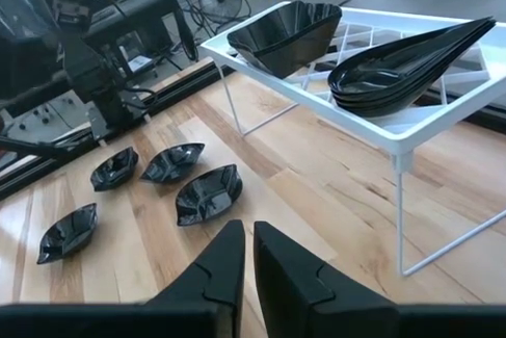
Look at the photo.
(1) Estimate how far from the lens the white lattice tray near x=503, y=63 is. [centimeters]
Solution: 22.0 cm
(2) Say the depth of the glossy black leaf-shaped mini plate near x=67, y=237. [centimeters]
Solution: 46.6 cm
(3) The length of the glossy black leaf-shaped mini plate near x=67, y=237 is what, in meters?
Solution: 0.090 m
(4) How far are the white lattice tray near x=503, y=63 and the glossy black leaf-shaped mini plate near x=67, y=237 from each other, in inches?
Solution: 19.4 in
